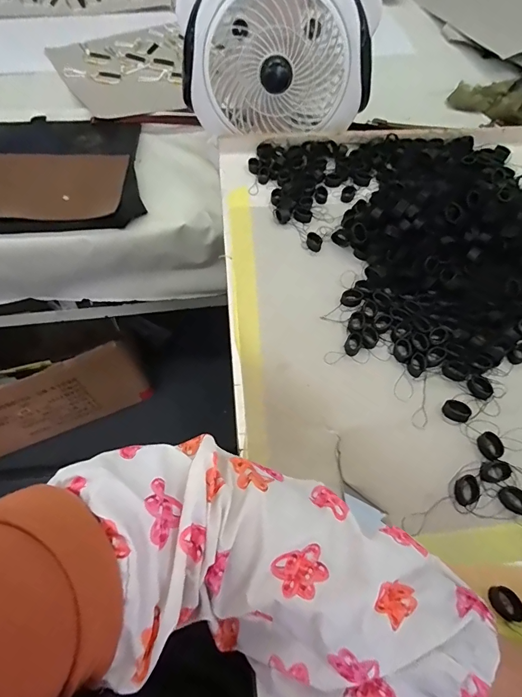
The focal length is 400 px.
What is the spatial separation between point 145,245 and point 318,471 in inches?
16.45

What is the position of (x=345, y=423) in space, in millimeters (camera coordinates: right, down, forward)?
(69, 62, 329)

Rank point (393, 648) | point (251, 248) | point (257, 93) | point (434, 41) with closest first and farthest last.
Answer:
point (393, 648) → point (251, 248) → point (257, 93) → point (434, 41)

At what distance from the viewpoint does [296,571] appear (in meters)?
0.223

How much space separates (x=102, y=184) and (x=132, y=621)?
0.562m

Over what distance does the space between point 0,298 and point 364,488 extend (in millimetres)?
641

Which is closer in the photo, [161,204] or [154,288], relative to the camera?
[161,204]

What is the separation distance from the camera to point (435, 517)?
0.294m

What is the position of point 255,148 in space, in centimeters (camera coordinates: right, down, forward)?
(-0.7, -25.8, 52.5)

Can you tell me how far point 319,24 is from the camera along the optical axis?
1.627ft

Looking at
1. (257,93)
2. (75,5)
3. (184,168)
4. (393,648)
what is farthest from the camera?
(75,5)

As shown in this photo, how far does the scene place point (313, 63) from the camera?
20.60 inches

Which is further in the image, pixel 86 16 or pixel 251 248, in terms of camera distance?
pixel 86 16

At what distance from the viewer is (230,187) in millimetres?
486

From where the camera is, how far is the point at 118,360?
3.301 feet

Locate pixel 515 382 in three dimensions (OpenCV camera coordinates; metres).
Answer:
(0.227, 0.030, 0.360)

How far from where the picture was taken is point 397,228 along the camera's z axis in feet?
1.331

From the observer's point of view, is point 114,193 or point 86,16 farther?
point 86,16

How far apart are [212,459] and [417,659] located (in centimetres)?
14.7

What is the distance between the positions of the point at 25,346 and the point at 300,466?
1.282 metres

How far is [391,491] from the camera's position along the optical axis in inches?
11.91

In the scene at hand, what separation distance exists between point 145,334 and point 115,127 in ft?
2.599

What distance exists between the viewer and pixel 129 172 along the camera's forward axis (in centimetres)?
61.3
